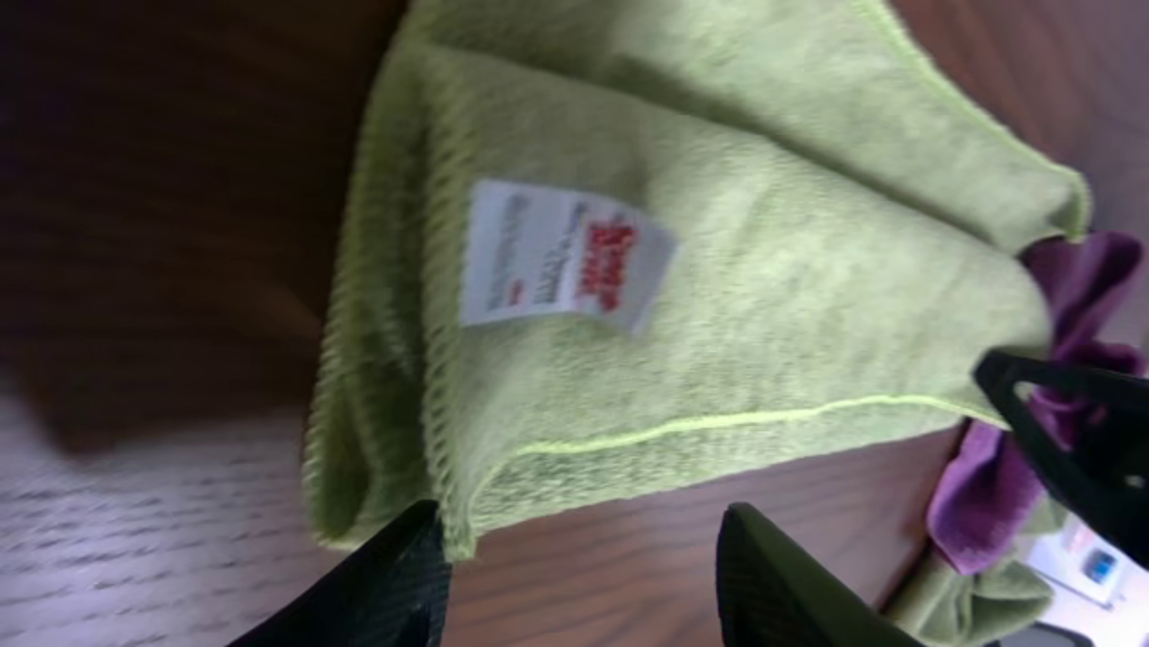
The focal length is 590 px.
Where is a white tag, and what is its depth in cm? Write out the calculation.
Location: (568, 252)
Endpoints: (562, 312), (577, 190)
Size in the image = √((577 − 562)² + (312 − 190)²) = 123 px
Actual size ≈ 2.3 cm
Distance from the camera = focal length × actual size / size in the image = 590 × 2.3 / 123 = 11.0 cm
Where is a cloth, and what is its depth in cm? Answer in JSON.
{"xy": [760, 117], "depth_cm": 14.5}
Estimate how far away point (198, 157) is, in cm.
8.0
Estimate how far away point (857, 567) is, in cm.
32.8
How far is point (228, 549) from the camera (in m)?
0.102
